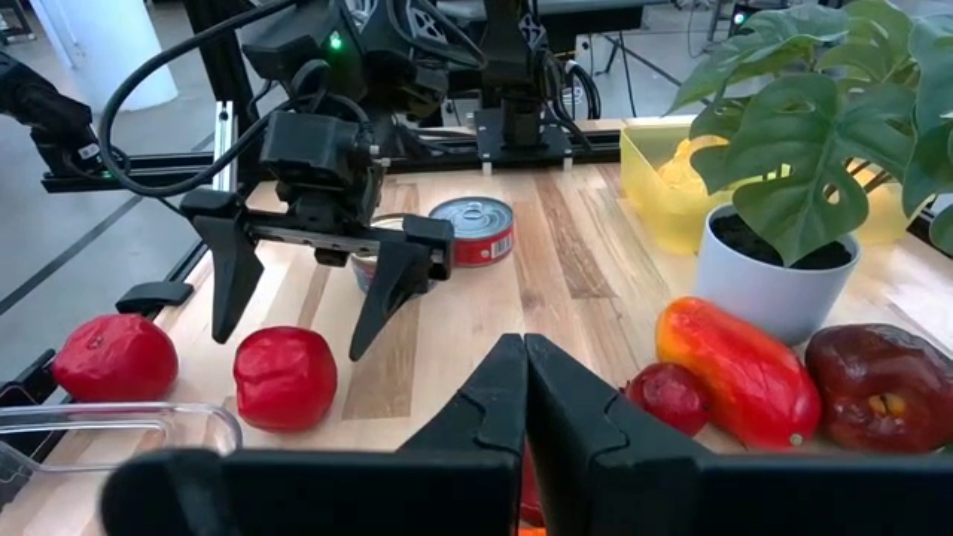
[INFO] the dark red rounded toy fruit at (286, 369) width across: 2.3 in
